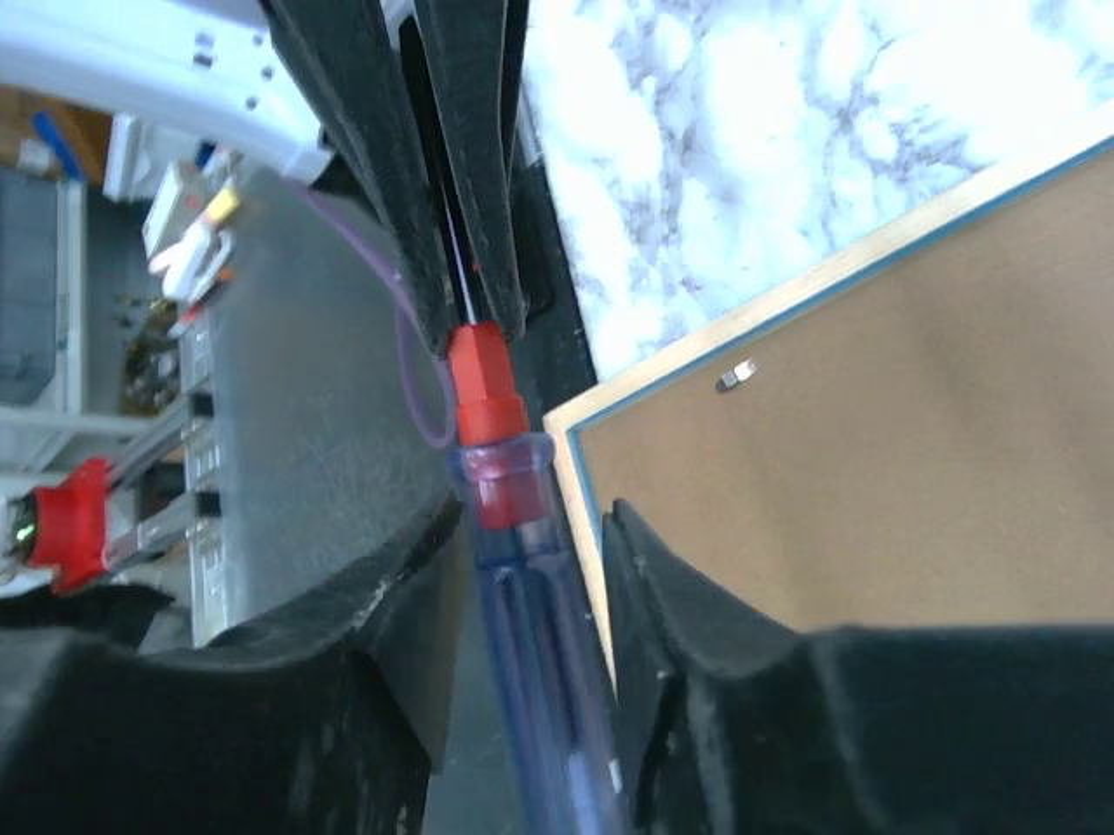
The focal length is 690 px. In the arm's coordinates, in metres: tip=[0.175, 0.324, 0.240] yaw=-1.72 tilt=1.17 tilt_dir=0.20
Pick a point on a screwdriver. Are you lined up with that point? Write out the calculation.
Screwdriver: pixel (543, 644)
Going straight down, the gripper lands at: (848, 525)
Offset right in the picture ≈ 0.019 m, after correcting for the viewing angle (in raw pixels, the point is left of the landing spot)
Offset up in the picture ≈ -0.024 m
Picture right, in the arm's axes = (cos(yaw), sin(yaw)) = (cos(-1.72), sin(-1.72)) = (-0.149, -0.989)
Picture up, in the arm's axes = (-sin(yaw), cos(yaw)) = (0.989, -0.149)
Move = offset right · picture right + offset up · picture up = 0.019 · (-0.149, -0.989) + (-0.024) · (0.989, -0.149) = (-0.027, -0.015) m
New position = tip + move = (0.175, 0.324) + (-0.027, -0.015) = (0.148, 0.309) m
Length of the move = √((-0.027)² + (-0.015)²) = 0.031 m
Lined up (within 0.02 m)? 0.031 ≥ 0.02, so no
